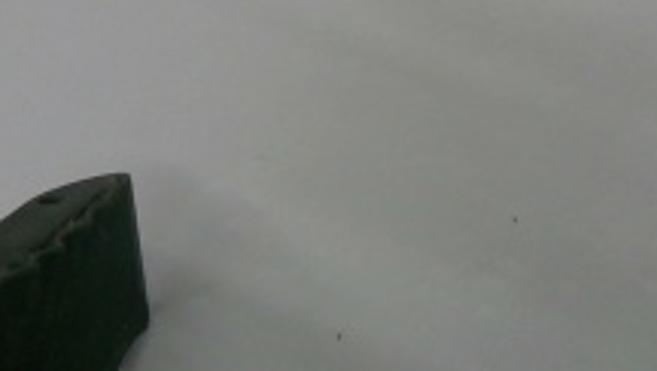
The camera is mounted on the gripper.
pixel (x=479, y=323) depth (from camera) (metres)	0.10
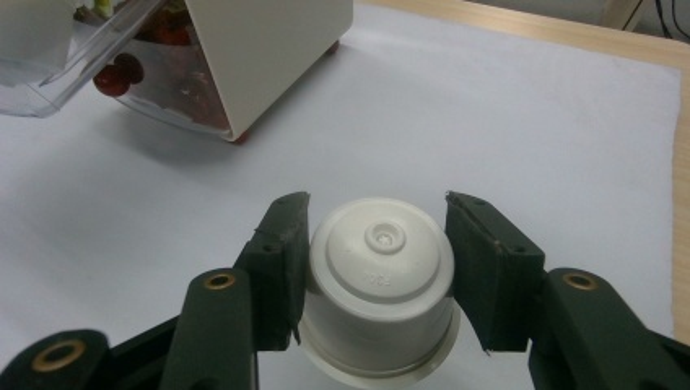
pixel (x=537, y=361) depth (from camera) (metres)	0.07
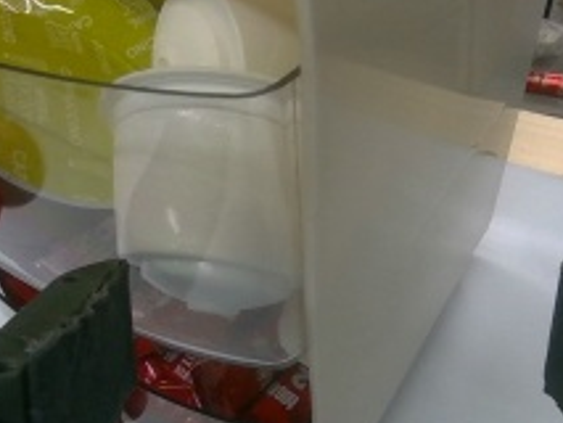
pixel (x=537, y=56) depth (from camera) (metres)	1.84
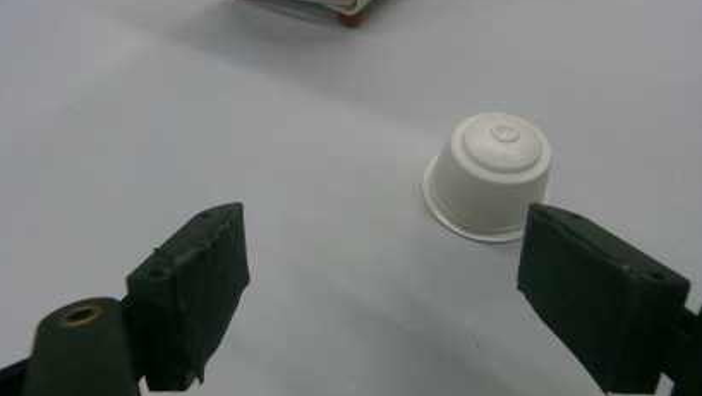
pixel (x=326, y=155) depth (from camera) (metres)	0.18
